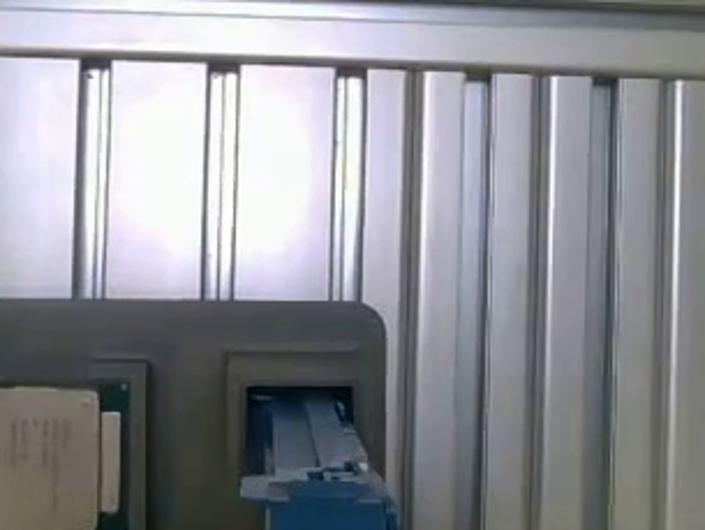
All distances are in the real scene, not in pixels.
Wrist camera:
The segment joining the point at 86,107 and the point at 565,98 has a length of 6 inches.
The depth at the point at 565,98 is 11 inches.
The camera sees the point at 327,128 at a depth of 11 inches.
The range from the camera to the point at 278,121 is 11 inches.
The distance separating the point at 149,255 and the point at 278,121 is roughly 2 inches.
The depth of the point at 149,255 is 11 inches.
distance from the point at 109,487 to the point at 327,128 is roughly 5 inches
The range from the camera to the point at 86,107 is 11 inches.
